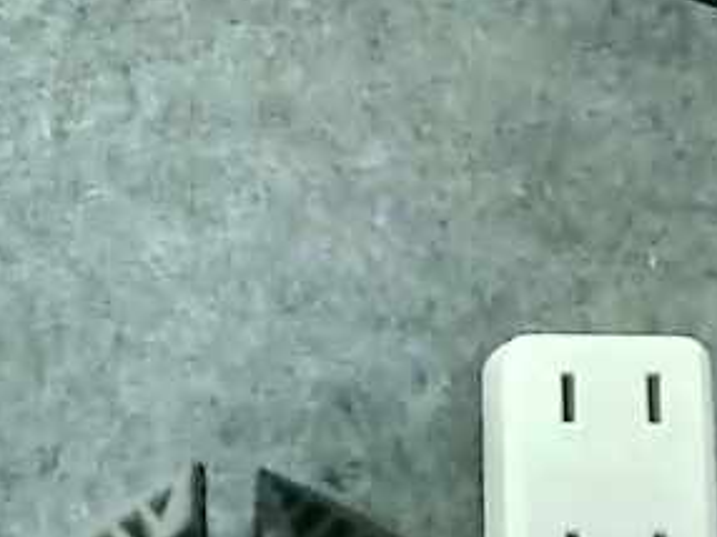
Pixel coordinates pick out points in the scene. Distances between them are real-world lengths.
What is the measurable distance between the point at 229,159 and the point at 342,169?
0.019 metres

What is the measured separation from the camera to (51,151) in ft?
0.619

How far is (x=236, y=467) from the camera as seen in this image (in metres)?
0.175

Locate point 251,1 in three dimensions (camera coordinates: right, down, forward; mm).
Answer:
(-19, -47, 201)

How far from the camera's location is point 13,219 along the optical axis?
7.26 inches

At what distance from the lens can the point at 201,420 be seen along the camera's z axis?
0.177 m

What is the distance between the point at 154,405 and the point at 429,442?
0.144ft

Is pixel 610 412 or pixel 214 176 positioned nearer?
pixel 610 412

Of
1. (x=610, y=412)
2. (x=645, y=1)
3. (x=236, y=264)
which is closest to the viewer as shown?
(x=610, y=412)

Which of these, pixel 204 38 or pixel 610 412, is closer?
pixel 610 412

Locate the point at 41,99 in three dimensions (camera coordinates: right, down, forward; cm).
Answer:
(-5.4, -2.9, 19.1)

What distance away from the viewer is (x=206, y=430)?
0.176 meters

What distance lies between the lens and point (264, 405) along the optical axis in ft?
0.585

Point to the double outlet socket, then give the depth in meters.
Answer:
(605, 503), 0.157 meters

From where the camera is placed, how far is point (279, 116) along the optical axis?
0.638 feet

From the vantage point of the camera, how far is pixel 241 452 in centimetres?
17.6

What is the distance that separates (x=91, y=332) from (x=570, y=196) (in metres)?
0.083
